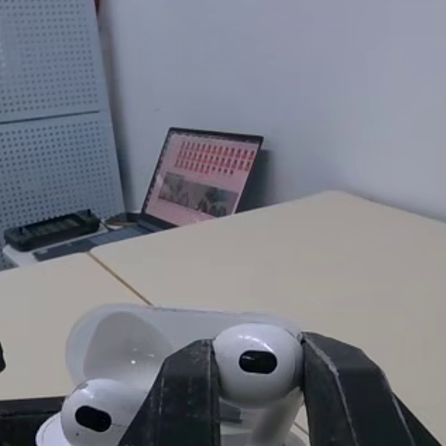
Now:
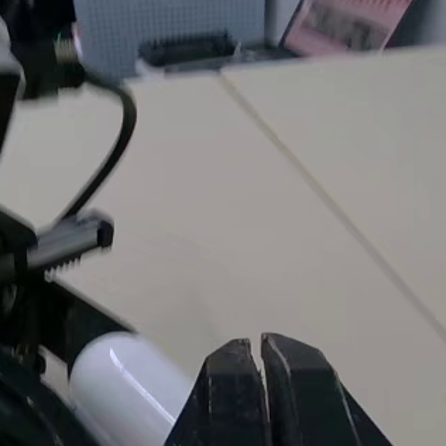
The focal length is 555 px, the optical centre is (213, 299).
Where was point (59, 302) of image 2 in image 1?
moved
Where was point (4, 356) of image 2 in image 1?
on the gripper
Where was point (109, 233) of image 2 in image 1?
moved
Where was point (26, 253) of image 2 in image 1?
moved
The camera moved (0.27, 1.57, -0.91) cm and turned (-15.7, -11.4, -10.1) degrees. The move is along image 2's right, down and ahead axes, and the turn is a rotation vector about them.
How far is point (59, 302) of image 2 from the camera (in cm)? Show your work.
Same point in image 1: it moved, so can't triangulate
Depth by eye ≈ 17.1 cm
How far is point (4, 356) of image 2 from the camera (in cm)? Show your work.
Same point in image 1: it moves with the camera, so can't triangulate
Depth by eye ≈ 13.6 cm
